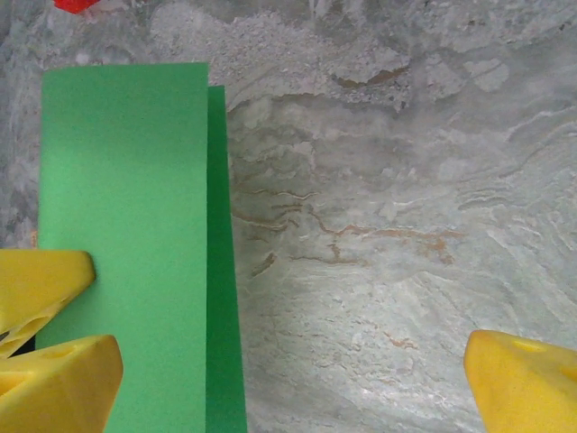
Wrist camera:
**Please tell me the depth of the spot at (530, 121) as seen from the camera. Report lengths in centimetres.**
Around 12.8 centimetres

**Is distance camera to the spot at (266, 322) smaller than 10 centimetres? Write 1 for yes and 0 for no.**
0

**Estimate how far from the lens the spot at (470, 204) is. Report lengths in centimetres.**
Around 14.2 centimetres

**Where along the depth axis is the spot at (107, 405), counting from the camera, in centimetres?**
Around 8.9 centimetres

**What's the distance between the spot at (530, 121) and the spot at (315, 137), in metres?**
Around 0.096 metres

